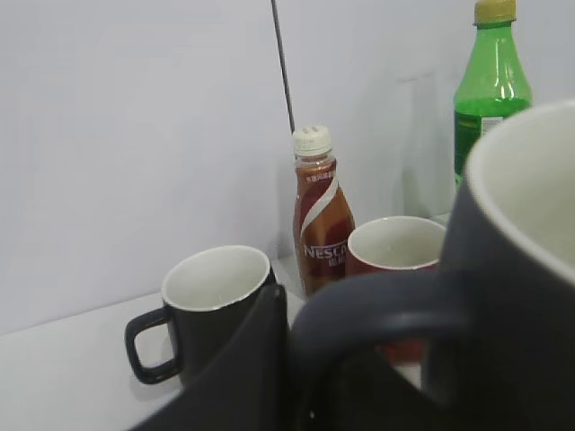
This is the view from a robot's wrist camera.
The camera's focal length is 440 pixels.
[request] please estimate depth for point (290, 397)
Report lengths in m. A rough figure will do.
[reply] 0.09 metres
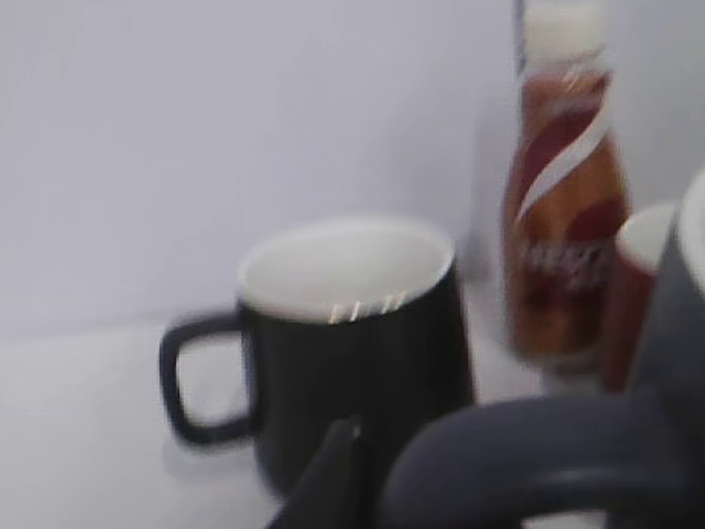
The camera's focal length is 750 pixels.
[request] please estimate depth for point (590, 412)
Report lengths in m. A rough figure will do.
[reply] 0.08 metres
